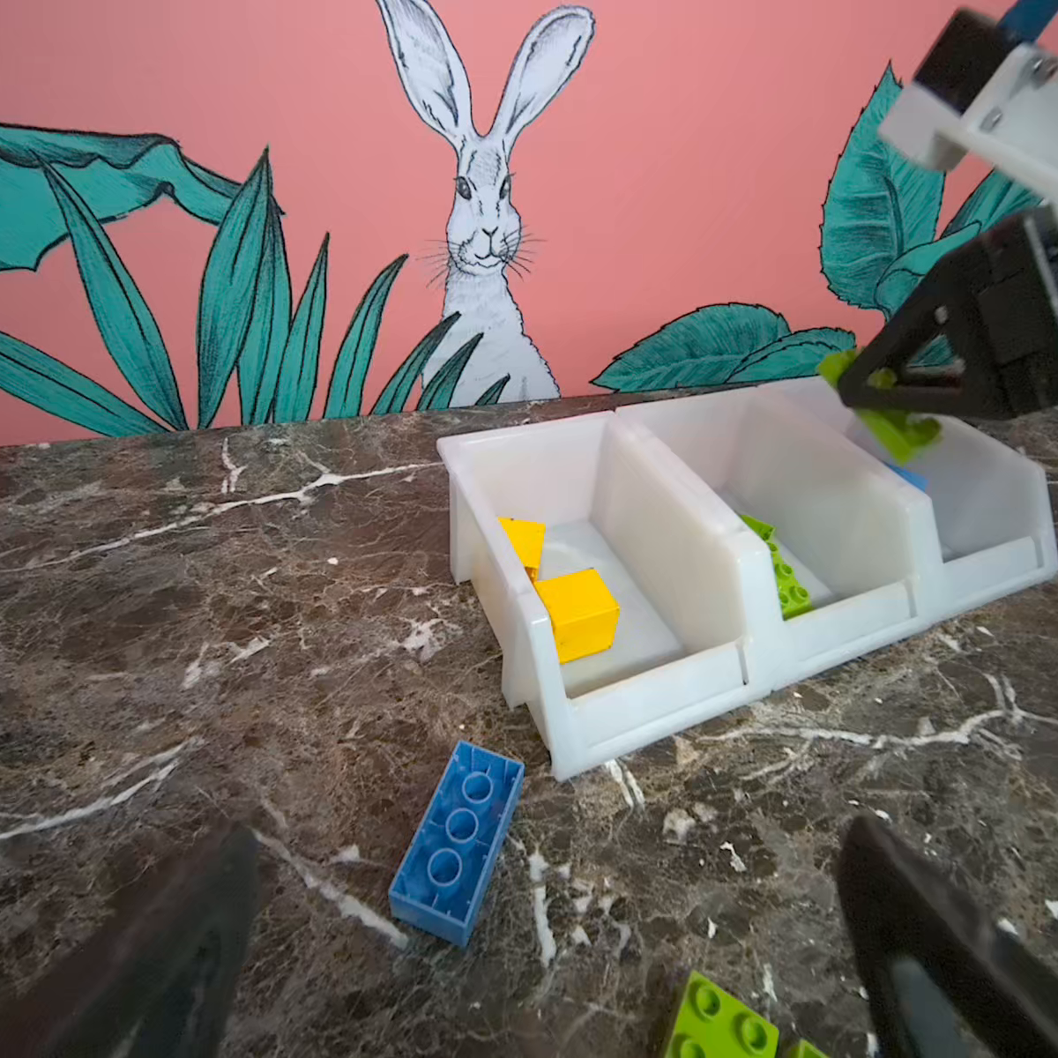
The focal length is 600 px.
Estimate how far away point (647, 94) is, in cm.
48.3
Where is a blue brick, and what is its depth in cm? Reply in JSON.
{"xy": [458, 843], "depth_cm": 23.5}
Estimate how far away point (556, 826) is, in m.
0.266
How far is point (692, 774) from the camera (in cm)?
29.0
